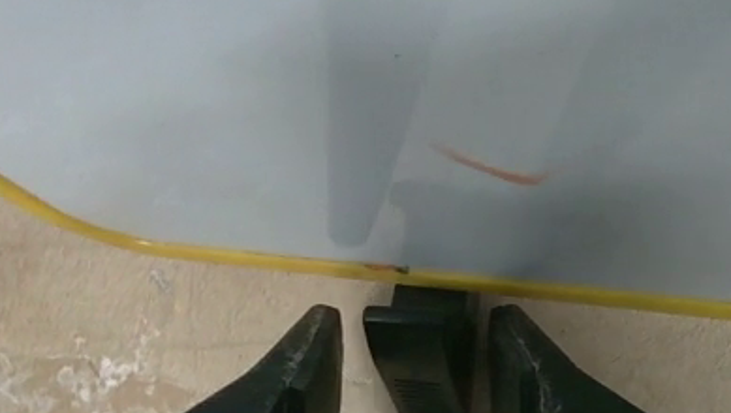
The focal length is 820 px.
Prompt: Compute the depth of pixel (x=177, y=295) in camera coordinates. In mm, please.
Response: Roughly 176 mm.

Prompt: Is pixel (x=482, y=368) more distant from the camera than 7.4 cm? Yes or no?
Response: Yes.

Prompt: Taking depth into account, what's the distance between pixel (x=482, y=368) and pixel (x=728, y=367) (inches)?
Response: Roughly 1.7 in.

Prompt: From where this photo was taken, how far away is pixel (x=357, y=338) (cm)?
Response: Roughly 16.1 cm.

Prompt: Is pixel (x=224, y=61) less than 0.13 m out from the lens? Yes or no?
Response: Yes.

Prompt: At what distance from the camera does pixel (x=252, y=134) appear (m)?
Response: Roughly 0.106 m.

